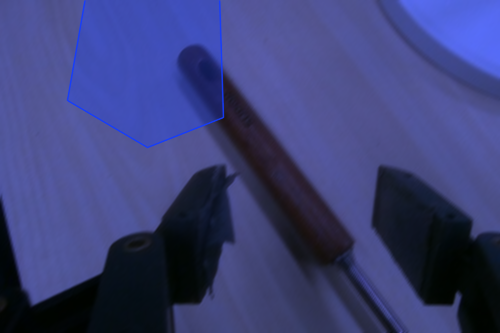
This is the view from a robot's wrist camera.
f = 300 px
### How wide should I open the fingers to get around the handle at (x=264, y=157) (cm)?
approximately 1.7 centimeters

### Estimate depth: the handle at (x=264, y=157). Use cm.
approximately 13.2 centimeters

